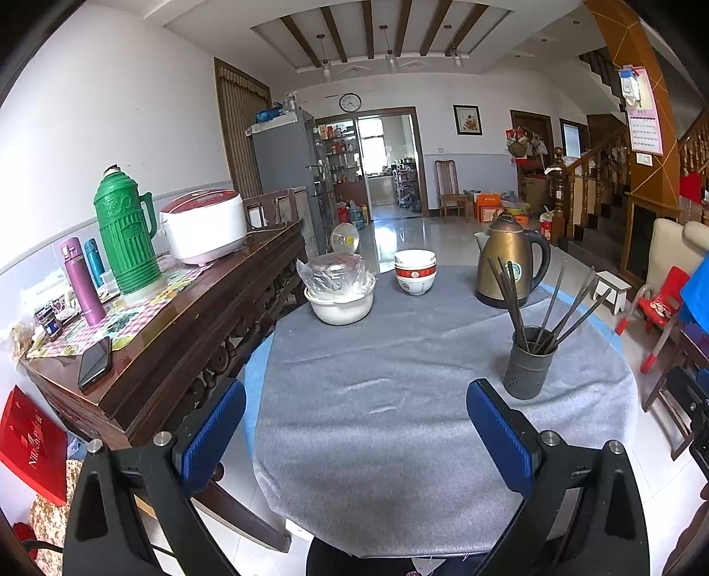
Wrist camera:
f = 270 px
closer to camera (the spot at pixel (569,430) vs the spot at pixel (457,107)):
the spot at pixel (569,430)
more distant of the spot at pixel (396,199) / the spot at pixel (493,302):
the spot at pixel (396,199)
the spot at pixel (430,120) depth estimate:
371 centimeters
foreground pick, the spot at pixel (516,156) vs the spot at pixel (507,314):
the spot at pixel (507,314)
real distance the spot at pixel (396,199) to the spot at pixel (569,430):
489 centimeters
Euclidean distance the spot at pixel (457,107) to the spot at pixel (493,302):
466 centimeters
